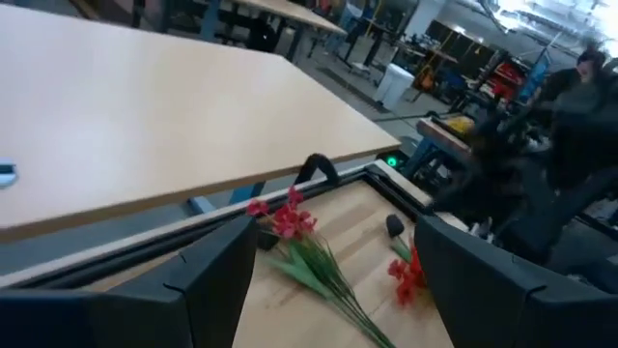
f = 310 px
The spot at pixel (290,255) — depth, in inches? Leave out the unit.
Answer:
18.9
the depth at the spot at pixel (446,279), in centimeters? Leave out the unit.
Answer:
8.6
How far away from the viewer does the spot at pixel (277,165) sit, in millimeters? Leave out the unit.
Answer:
695
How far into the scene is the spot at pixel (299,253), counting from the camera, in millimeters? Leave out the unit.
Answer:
483
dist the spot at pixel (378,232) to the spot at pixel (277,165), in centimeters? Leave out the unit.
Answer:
25.9
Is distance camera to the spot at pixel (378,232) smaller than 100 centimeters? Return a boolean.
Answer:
True
